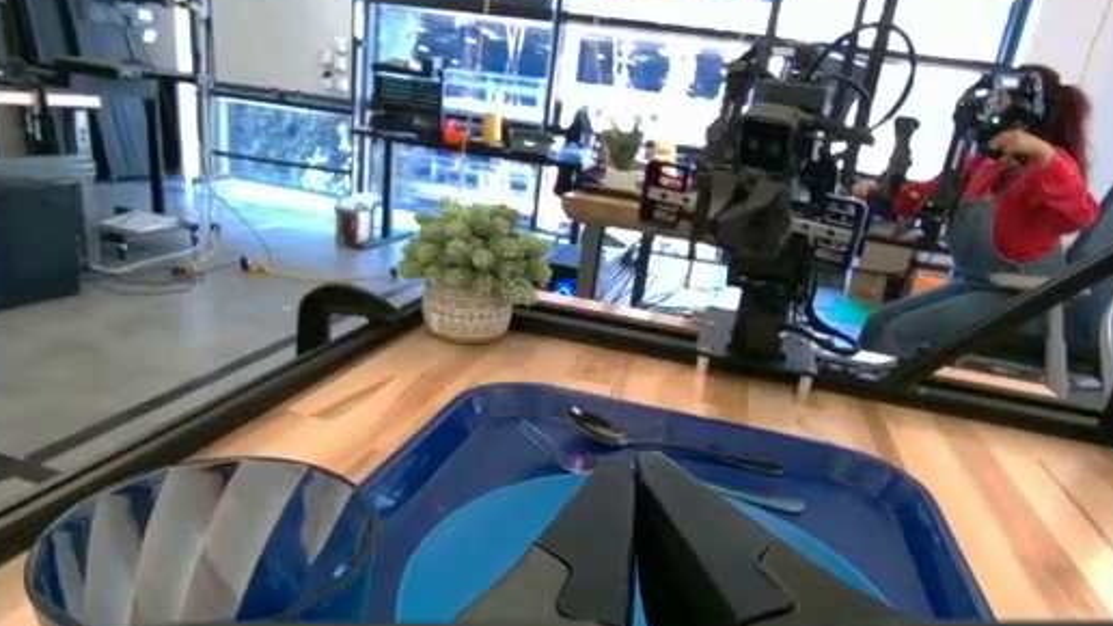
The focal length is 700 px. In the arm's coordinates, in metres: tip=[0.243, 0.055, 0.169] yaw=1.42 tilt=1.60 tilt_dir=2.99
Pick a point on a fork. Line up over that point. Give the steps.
Fork: at (555, 456)
Spot straight below the gripper: below the picture
Offset right in the picture: about 0.005 m
Offset up in the picture: about 0.364 m
Picture right, in the arm's axes = (cos(yaw), sin(yaw)) = (cos(1.42), sin(1.42)) = (0.150, 0.989)
Picture up, in the arm's axes = (-sin(yaw), cos(yaw)) = (-0.989, 0.150)
Move = offset right * picture right + offset up * picture up = 0.005 * (0.150, 0.989) + 0.364 * (-0.989, 0.150) = (-0.359, 0.060) m
New position = tip + move = (0.243, 0.055) + (-0.359, 0.060) = (-0.116, 0.115) m
Length of the move = sqrt((-0.359)^2 + 0.060^2) = 0.364 m
Lined up to begin with (within 0.02 m)? 0.364 >= 0.02, so no
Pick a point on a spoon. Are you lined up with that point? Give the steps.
Spoon: at (594, 424)
Spot straight below the gripper: below the picture
Offset right in the picture: about 0.034 m
Offset up in the picture: about 0.407 m
Picture right, in the arm's axes = (cos(yaw), sin(yaw)) = (cos(1.42), sin(1.42)) = (0.150, 0.989)
Picture up, in the arm's axes = (-sin(yaw), cos(yaw)) = (-0.989, 0.150)
Move = offset right * picture right + offset up * picture up = 0.034 * (0.150, 0.989) + 0.407 * (-0.989, 0.150) = (-0.397, 0.095) m
New position = tip + move = (0.243, 0.055) + (-0.397, 0.095) = (-0.154, 0.150) m
Length of the move = sqrt((-0.397)^2 + 0.095^2) = 0.408 m
Lined up (within 0.02 m)? 0.408 >= 0.02, so no
